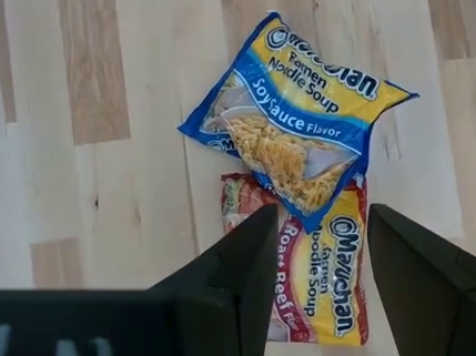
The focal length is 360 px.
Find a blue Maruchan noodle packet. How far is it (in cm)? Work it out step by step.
Position in the image: (287, 113)
Edges: (232, 64), (367, 167)
Apparent size = √((367 - 232)² + (167 - 64)²) = 170 px
Actual size ≈ 12.6 cm
Depth = focal length · actual size / apparent size = 360 · 12.6 / 170 = 26.7 cm
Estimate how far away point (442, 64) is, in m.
0.305
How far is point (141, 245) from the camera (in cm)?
28.5
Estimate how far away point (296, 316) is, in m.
0.250
